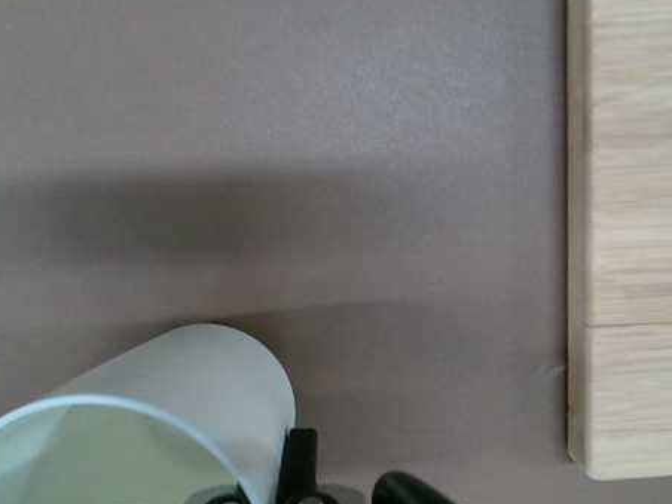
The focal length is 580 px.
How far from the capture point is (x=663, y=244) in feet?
0.605

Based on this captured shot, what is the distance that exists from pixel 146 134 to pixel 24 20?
0.051 metres

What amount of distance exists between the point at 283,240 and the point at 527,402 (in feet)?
0.342

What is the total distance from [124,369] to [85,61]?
0.104 m

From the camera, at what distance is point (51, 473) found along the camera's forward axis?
0.146 meters

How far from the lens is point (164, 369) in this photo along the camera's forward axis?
5.31 inches

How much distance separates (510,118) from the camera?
0.190 metres

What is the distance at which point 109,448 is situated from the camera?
0.552 feet

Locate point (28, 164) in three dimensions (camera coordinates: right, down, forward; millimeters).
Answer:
(-100, -29, 184)

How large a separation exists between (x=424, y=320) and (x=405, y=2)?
105mm

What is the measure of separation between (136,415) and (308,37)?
13.3cm

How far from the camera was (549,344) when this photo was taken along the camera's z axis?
0.204m

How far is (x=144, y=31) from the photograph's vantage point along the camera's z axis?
0.179m

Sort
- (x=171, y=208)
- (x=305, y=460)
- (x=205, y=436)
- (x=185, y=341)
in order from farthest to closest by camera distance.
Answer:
(x=171, y=208)
(x=185, y=341)
(x=305, y=460)
(x=205, y=436)

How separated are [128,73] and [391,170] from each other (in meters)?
0.090

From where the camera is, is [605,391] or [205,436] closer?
[205,436]

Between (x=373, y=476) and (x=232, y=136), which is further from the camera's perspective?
(x=373, y=476)

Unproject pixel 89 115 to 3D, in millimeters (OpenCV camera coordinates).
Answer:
(-80, -44, 182)

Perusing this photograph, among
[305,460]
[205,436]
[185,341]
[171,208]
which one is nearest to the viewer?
[205,436]

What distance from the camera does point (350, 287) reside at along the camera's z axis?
0.197 metres

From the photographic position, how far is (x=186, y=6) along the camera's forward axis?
17.9 centimetres

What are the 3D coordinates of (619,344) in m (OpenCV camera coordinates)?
(0.092, 0.030, 0.189)

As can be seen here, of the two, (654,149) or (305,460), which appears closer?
(305,460)
